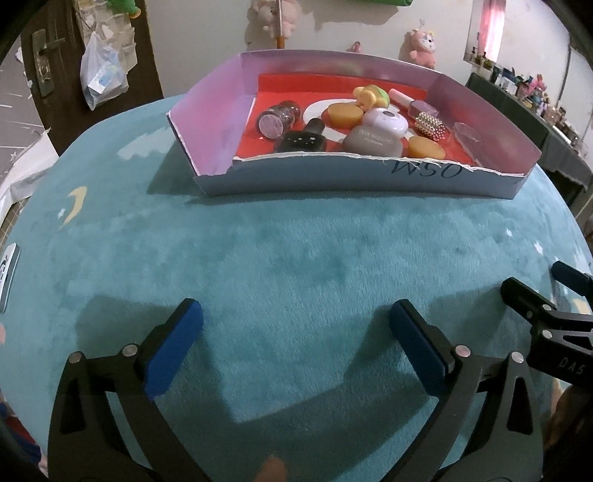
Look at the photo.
Q: Which is closer to the camera if you compare pixel (272, 197) and pixel (143, 277)?
A: Looks like pixel (143, 277).
Q: Camera-to-pixel (389, 73) range? Use centimeters.
A: Close to 25.2 cm.
Q: Work out how far pixel (284, 180) is from the camera's viewpoint. Use centimeters.
A: I'd estimate 14.1 cm.
Q: What distance separates pixel (399, 322) from pixel (284, 180)? Use centimeters.
A: Roughly 10.5 cm in a straight line.
